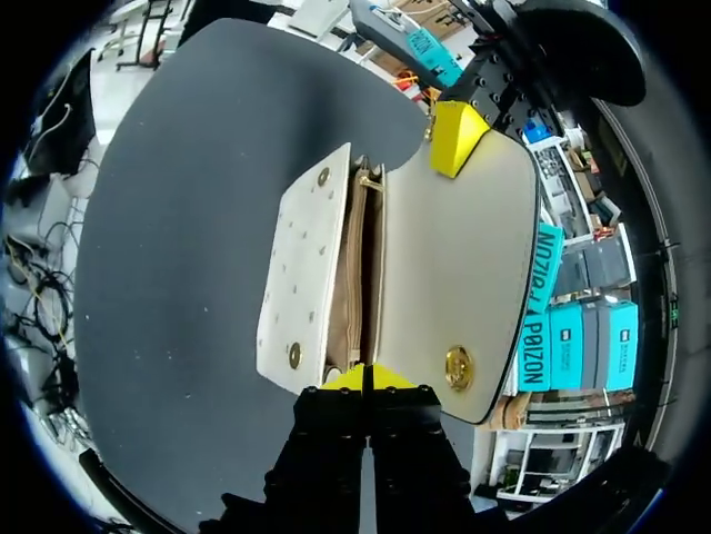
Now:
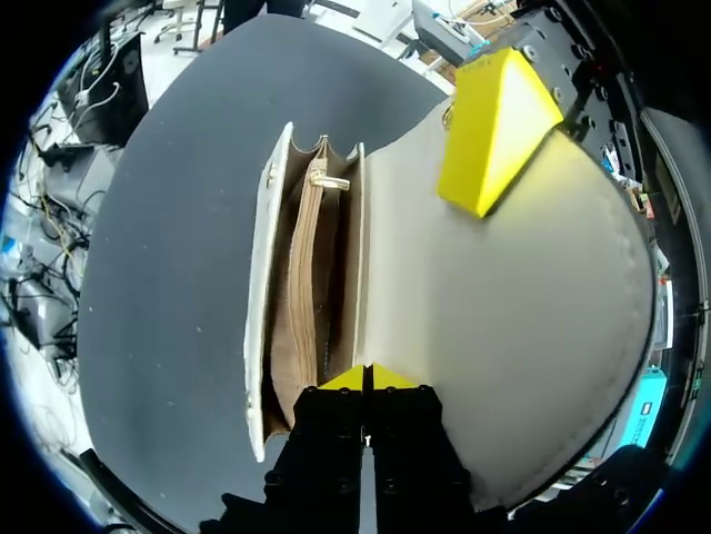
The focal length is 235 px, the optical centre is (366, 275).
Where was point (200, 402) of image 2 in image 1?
[217, 386]
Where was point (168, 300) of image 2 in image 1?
[171, 288]
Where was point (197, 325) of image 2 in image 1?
[203, 306]
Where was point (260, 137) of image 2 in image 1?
[235, 132]
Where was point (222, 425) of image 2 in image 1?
[243, 406]
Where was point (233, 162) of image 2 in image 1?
[216, 155]
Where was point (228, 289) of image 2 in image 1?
[228, 266]
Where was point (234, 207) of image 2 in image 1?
[223, 193]
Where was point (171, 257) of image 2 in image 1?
[169, 245]
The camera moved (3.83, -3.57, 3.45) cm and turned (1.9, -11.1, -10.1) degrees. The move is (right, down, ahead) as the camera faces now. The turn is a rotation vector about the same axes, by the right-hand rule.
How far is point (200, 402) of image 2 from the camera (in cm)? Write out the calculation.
In image 1: (217, 386)
Lens distortion: too large to triangulate
Estimated depth ≈ 16.3 cm
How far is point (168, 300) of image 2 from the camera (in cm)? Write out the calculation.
In image 1: (171, 288)
Lens distortion: too large to triangulate
Estimated depth ≈ 16.2 cm
